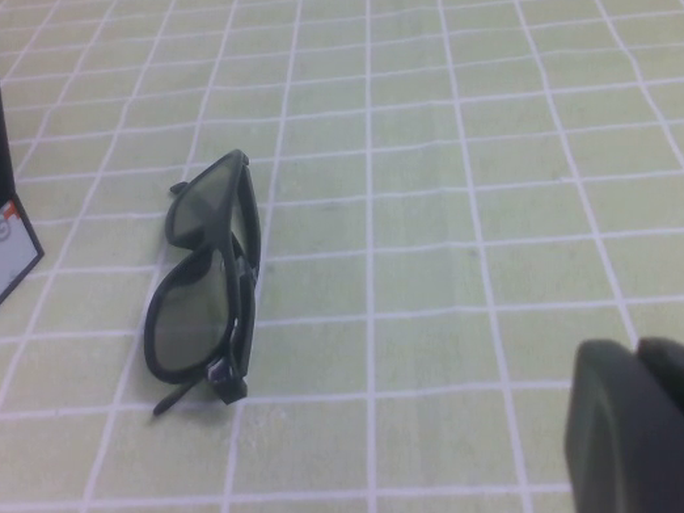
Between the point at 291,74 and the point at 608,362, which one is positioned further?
the point at 291,74

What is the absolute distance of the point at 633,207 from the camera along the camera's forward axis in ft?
1.14

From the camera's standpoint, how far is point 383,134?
0.41 metres

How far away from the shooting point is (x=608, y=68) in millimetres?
430

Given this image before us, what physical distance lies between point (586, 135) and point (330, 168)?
0.12 metres

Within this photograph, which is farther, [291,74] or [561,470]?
[291,74]

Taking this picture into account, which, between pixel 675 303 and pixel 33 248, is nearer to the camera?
pixel 675 303

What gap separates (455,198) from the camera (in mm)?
367

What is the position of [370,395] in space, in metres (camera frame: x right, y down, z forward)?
(0.010, 0.051, 0.290)

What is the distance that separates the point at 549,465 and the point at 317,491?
0.250 ft

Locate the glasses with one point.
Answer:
(197, 320)

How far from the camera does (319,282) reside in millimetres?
337

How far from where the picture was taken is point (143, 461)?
282 mm

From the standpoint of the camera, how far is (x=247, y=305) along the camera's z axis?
1.033 feet

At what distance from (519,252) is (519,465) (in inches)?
4.05

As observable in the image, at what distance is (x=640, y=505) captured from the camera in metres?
0.06

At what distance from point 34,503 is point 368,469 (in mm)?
116

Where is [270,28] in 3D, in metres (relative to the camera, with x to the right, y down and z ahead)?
(-0.047, -0.149, 0.519)
